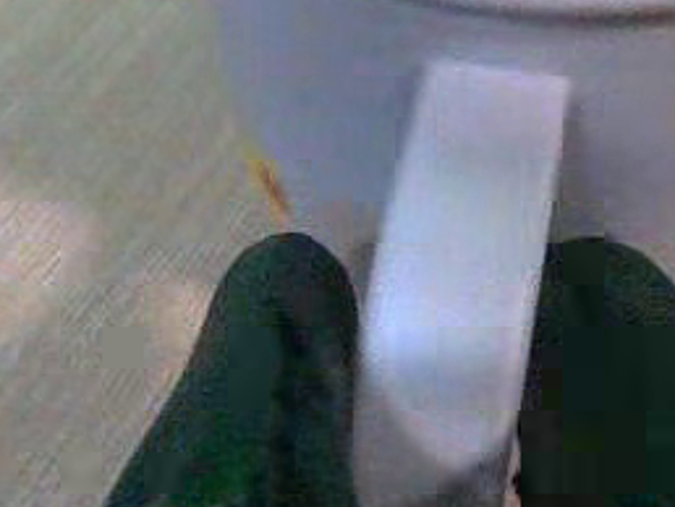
Say which is nearer to the lens: the spot at pixel (472,497) or the spot at pixel (37,411). Answer in a sentence. -> When the spot at pixel (472,497) and the spot at pixel (37,411) are compared by distance to the camera, the closer is the spot at pixel (472,497).
Does the spot at pixel (330,108) sit beyond the 20cm mark from the camera? Reply YES or NO. -> NO
what depth is the spot at pixel (409,56) at
Answer in a sentence. -> The range from the camera to the spot at pixel (409,56) is 8.7cm.
How far back from the lens is the spot at pixel (346,456)? Answer in a sentence. -> The range from the camera to the spot at pixel (346,456) is 7.0cm.
Tell which is farther away: the spot at pixel (443,262) or the spot at pixel (51,343). Answer in a sentence. -> Comparing the spot at pixel (51,343) and the spot at pixel (443,262), the more distant object is the spot at pixel (51,343).
How much is the distance from the spot at pixel (330,108) to the spot at pixel (346,456)? Answer in a sentence. -> In the real scene, the spot at pixel (330,108) and the spot at pixel (346,456) are separated by 4.0cm, point to point.
